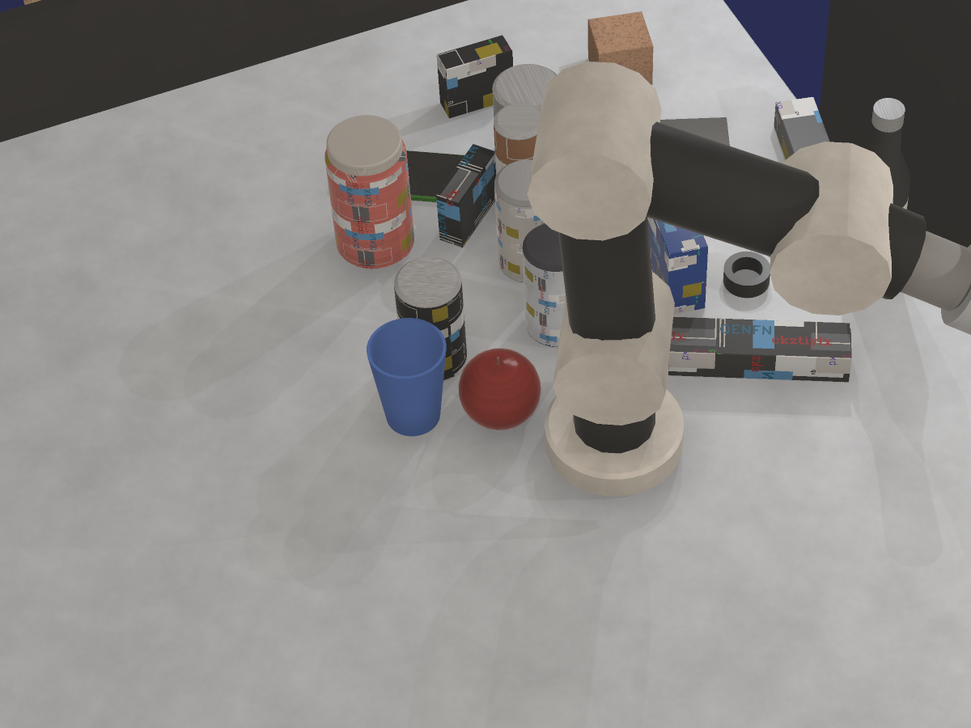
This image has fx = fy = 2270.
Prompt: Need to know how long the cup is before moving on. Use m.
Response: 0.12

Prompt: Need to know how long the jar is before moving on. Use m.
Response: 0.16

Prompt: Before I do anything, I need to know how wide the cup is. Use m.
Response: 0.07

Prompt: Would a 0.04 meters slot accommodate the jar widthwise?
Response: No.

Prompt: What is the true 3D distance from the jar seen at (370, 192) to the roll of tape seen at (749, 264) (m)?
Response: 0.40

